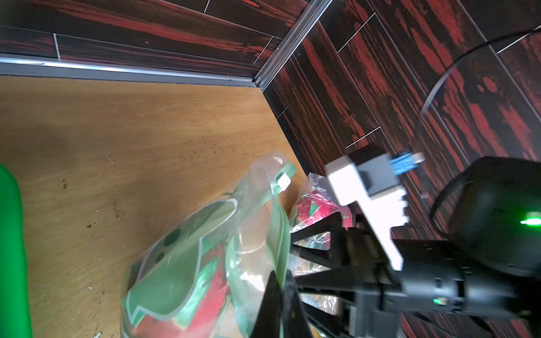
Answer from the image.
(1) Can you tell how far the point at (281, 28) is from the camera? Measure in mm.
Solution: 553 millimeters.
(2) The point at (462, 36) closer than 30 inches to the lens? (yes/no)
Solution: Yes.
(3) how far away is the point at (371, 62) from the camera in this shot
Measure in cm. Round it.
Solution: 49 centimeters.
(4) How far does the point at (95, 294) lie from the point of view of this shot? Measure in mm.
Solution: 258 millimeters.
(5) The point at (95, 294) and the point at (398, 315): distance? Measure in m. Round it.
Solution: 0.36 meters.
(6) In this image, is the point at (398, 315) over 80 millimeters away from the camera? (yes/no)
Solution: Yes.
